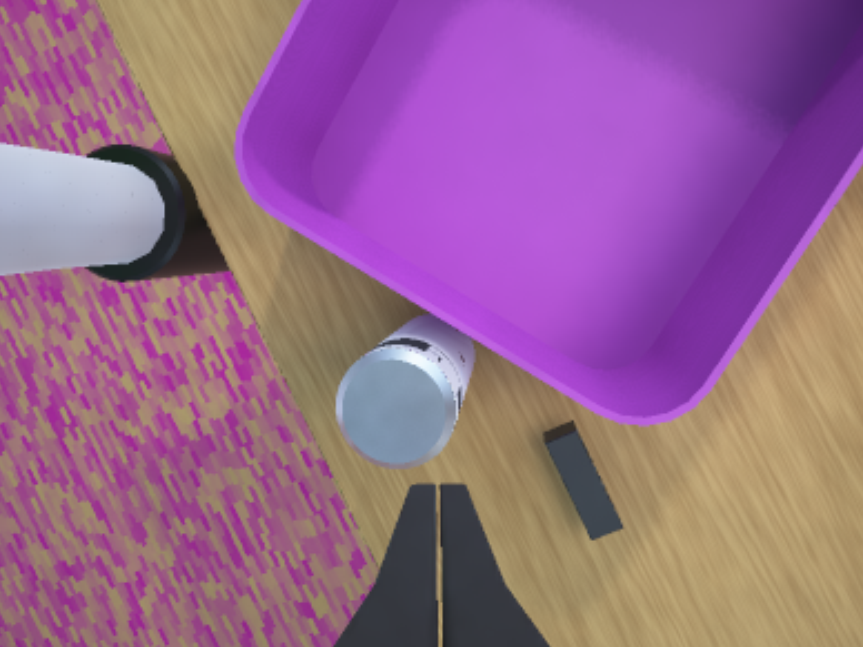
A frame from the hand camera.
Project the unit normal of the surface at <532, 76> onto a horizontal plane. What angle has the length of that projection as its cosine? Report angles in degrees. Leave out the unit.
90
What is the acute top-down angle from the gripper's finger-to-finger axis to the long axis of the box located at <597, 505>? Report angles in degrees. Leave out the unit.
65
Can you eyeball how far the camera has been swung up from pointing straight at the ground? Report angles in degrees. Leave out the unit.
11
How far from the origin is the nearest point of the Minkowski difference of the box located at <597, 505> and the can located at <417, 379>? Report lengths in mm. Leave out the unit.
58
